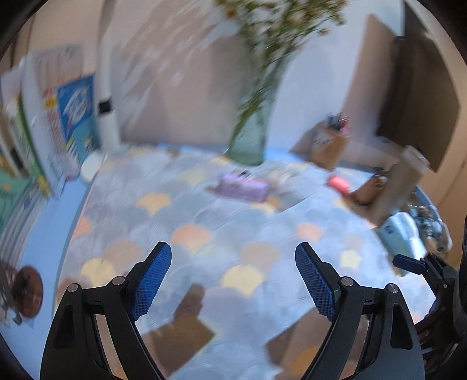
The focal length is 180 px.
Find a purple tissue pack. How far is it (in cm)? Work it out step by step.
Pixel: (234, 185)
Endpoints: (219, 181), (269, 191)
Size in pixels = √((269 - 219)² + (191 - 181)²) = 51 px
Real size ≈ 8.4 cm
Distance from the camera = focal length · real size / size in pixels = 180 · 8.4 / 51 = 29.6 cm
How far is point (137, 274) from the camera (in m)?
0.074
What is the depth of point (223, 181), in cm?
29.0
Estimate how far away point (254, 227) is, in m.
0.270
